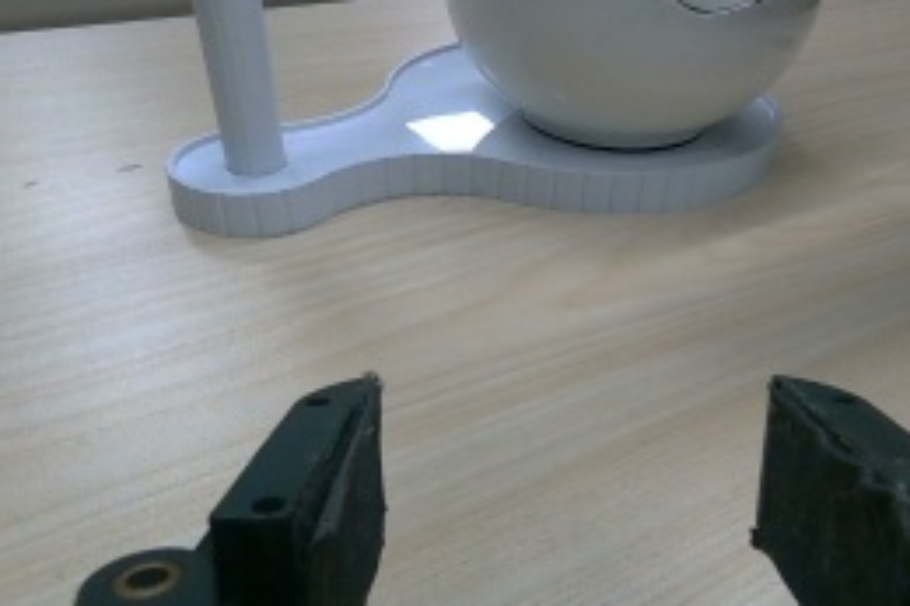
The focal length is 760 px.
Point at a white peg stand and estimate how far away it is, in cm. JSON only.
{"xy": [271, 176], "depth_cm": 25.3}
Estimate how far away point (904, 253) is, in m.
0.26
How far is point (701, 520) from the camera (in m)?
0.16
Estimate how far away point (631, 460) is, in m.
0.18
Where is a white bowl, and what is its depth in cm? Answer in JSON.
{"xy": [631, 47], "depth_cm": 23.3}
